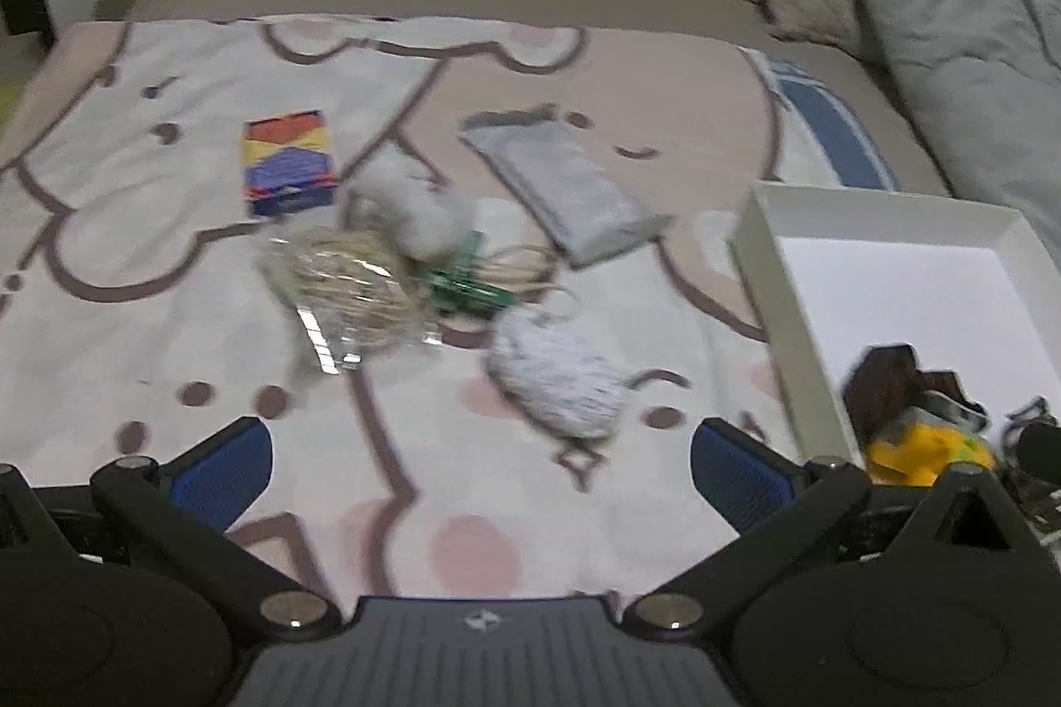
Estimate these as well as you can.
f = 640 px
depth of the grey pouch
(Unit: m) 0.424
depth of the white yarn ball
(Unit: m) 0.313
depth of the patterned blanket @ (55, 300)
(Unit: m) 0.338
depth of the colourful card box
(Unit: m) 0.421
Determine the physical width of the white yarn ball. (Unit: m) 0.046
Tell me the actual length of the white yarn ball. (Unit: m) 0.084
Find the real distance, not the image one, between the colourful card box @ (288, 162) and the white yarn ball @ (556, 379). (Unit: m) 0.240
